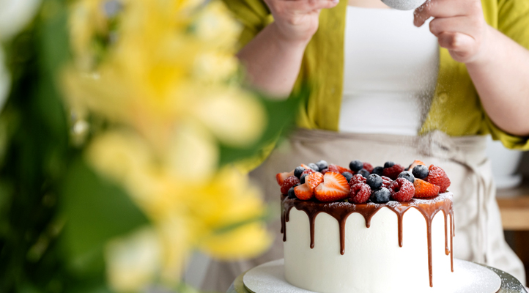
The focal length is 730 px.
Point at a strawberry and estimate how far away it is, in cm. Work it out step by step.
Position in the image: (333, 187)
Opposite edges: (314, 194), (347, 182)
Apparent size = √((347 - 314)² + (194 - 182)²) = 35 px
Actual size ≈ 3.6 cm
Distance from the camera = focal length × actual size / apparent size = 730 × 3.6 / 35 = 75.1 cm
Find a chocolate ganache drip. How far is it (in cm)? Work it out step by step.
Position in the image: (368, 215)
Opposite edges: (281, 211), (453, 223)
Apparent size = √((453 - 281)² + (223 - 211)²) = 172 px
Actual size ≈ 17.6 cm
Distance from the camera = focal length × actual size / apparent size = 730 × 17.6 / 172 = 74.7 cm
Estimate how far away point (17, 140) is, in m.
0.378
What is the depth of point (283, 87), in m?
0.960
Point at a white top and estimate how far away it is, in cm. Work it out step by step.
Position in the image: (386, 72)
Opposite edges: (385, 132), (389, 9)
Apparent size = √((389 - 385)² + (132 - 9)²) = 123 px
Actual size ≈ 17.4 cm
Distance from the camera = focal length × actual size / apparent size = 730 × 17.4 / 123 = 103.3 cm
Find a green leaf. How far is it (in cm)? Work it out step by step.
Position in the image: (94, 216)
Opposite edges: (92, 171), (92, 270)
Apparent size = 270 - 171 = 99 px
Actual size ≈ 4.7 cm
Distance from the camera = focal length × actual size / apparent size = 730 × 4.7 / 99 = 34.7 cm
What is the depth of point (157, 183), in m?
0.347
